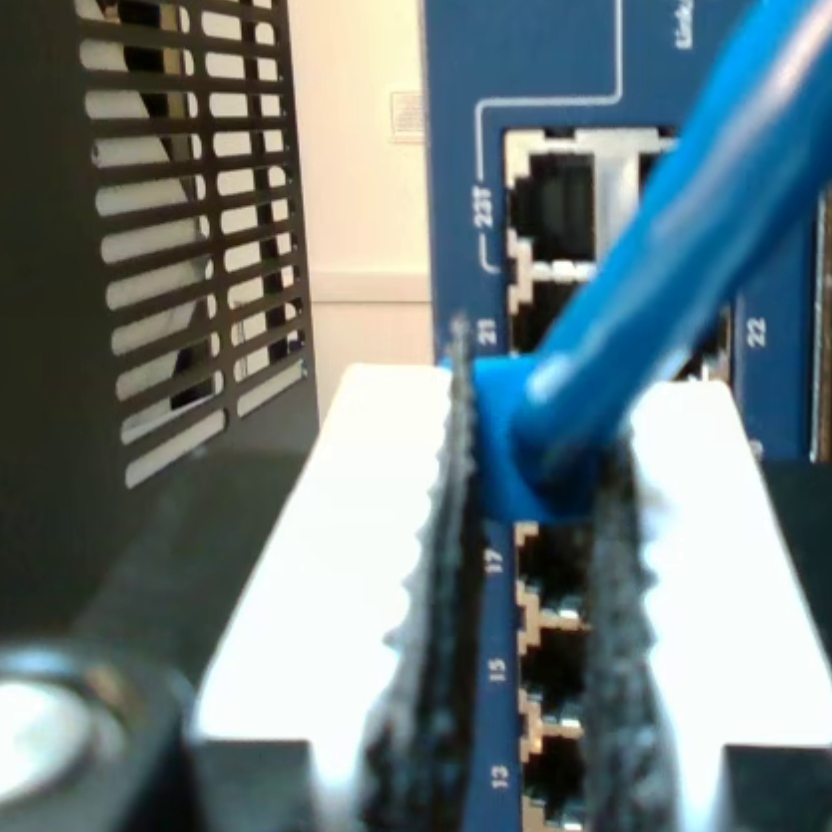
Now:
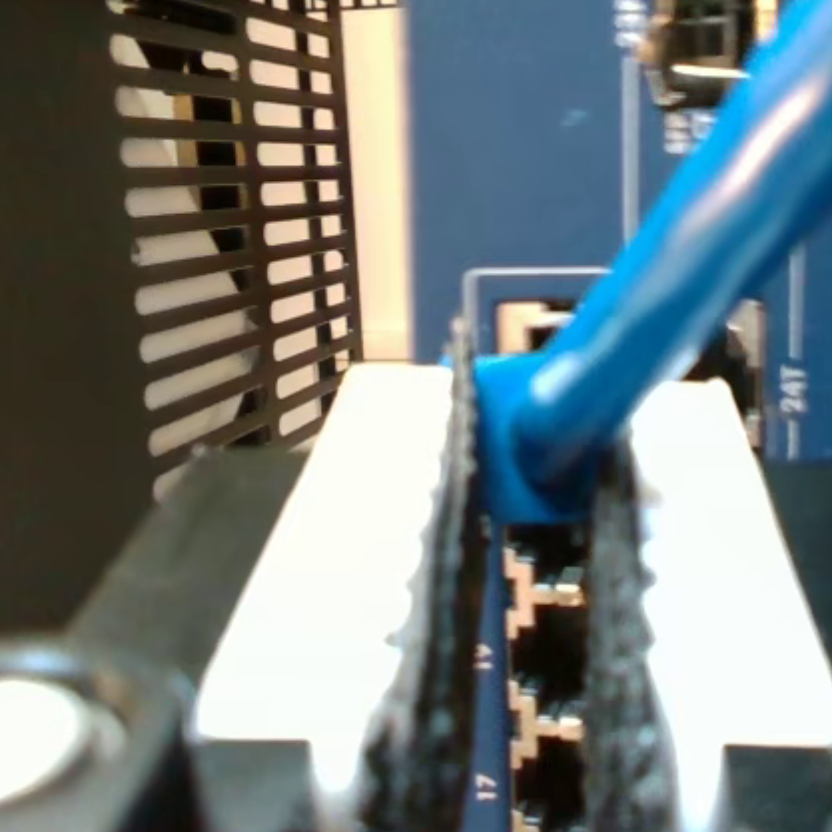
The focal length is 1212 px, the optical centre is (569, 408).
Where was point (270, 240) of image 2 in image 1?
[219, 151]
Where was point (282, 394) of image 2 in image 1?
[232, 305]
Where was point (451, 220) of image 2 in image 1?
[463, 55]
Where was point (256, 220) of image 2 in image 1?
[205, 129]
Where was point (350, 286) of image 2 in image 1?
[293, 202]
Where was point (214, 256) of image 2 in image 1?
[166, 162]
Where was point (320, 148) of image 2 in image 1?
[260, 61]
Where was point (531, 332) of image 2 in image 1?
[533, 156]
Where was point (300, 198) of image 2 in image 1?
[245, 111]
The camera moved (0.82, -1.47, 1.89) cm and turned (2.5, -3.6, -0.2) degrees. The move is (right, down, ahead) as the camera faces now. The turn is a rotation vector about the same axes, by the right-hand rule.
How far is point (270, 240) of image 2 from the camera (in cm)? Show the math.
Match in image 1: (219, 151)
Lens distortion: small
Corrected for the turn = (219, 151) rotated by (-2.5, 3.6, 0.2) degrees = (303, 208)
Disparity in x = 303 - 270 = 33 px
Pixels from centre = 303 - 569 = -266 px
Depth = (focal length * move right - pixels from centre * move ahead) / disparity = (1212 * 0.82 - (-266) * 1.89) / 33 = (993.84 - (-502.74)) / 33 = 1496.58 / 33 = 45.4 cm
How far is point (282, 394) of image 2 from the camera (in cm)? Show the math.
Match in image 1: (232, 305)
Lens distortion: small
Corrected for the turn = (232, 305) rotated by (-2.5, 3.6, 0.2) degrees = (314, 358)
Disparity in y = 358 - 394 = -36 px
Pixels from centre = 358 - 408 = -50 px
Depth = (focal length * move down - pixels from centre * move ahead) / disparity = (1212 * (-1.47) - (-50) * 1.89) / (-36) = (-1781.64 - (-94.5)) / (-36) = -1687.14 / (-36) = 46.9 cm
